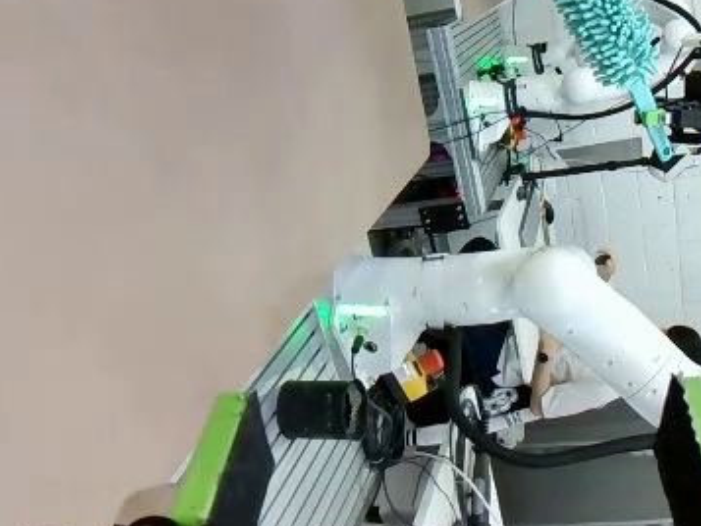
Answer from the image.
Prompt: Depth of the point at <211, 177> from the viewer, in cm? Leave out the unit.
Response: 58.0

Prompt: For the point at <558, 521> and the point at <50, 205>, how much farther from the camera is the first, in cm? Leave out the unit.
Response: 268.7

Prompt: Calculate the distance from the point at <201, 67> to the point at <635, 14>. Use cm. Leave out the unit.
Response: 55.7

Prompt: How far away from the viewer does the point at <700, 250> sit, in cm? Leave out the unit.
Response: 335.9

